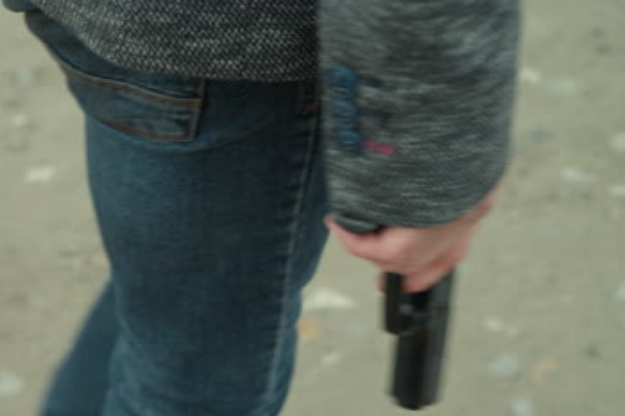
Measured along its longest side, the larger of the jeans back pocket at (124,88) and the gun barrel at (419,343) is the jeans back pocket.
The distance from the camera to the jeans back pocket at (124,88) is 111 cm.
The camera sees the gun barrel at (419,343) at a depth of 125 cm.
